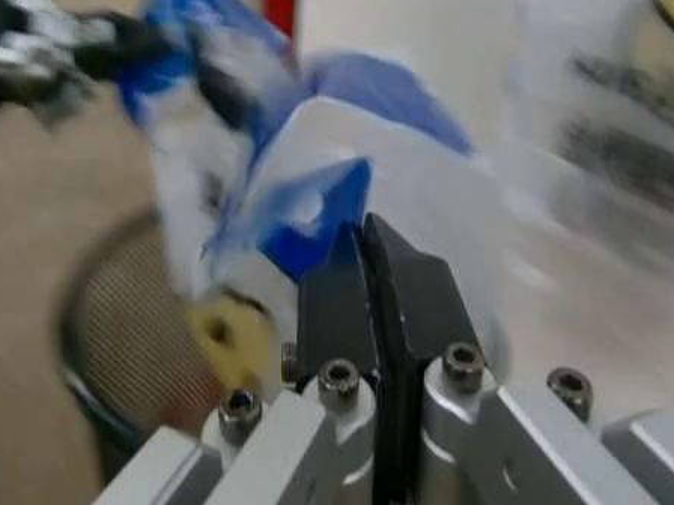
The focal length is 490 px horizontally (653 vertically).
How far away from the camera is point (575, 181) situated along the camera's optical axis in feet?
1.381

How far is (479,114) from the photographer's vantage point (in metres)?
0.564

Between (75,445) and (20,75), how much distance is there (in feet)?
1.145

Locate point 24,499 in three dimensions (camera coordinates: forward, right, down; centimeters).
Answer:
(44.9, -29.8, 17.7)

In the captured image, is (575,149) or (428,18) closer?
(575,149)

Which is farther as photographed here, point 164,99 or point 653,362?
point 653,362

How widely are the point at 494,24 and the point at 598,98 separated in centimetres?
17.4

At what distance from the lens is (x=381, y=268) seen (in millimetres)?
121

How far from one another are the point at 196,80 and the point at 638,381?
391 mm

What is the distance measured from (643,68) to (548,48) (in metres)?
0.074

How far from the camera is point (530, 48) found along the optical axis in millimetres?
430

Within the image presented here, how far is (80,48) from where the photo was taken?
26.9cm

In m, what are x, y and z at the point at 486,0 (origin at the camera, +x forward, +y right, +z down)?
(0.544, 0.165, -0.209)

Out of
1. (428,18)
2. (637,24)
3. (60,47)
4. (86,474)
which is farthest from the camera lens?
(428,18)

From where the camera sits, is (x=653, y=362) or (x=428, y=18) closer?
(x=653, y=362)

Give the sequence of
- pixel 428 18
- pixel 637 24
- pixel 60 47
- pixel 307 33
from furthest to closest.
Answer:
pixel 307 33, pixel 428 18, pixel 637 24, pixel 60 47

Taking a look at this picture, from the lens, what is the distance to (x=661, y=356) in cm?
38.9

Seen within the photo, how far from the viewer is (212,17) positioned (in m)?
0.266

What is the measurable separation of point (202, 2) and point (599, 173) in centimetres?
32.3

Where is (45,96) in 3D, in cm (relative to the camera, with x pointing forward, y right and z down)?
(28.5, -17.7, -7.1)

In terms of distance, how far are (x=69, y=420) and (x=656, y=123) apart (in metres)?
0.596

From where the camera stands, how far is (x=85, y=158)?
3.544 feet

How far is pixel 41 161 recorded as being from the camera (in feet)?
3.399
